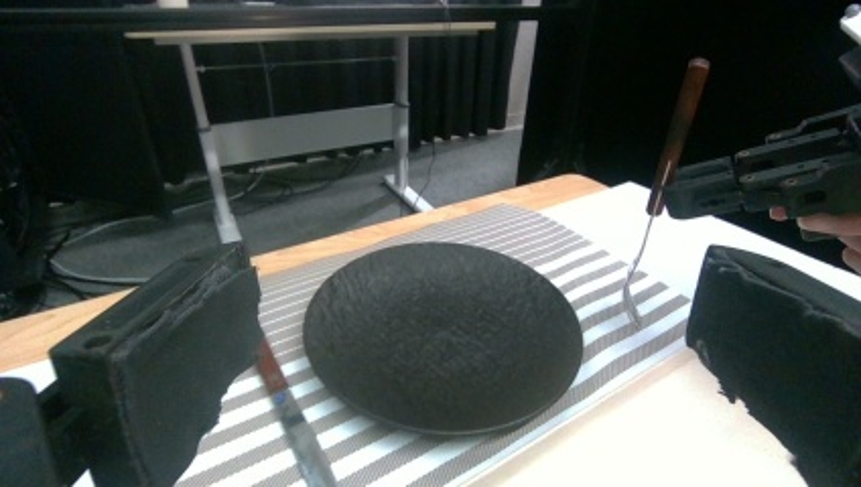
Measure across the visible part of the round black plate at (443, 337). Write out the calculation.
True size ~ 20.0 cm
Opposite edges: (305, 338), (581, 338)
Apparent size = 581 - 305 = 276 px
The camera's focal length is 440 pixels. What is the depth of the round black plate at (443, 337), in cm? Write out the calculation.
Distance = focal length * true size / apparent size = 440 * 20.0 / 276 = 31.9 cm
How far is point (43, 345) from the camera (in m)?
0.350
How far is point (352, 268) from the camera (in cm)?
39.1
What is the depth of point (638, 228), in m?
0.518
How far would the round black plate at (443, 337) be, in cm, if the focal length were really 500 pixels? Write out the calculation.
Distance = focal length * true size / apparent size = 500 * 20.0 / 276 = 36.2 cm
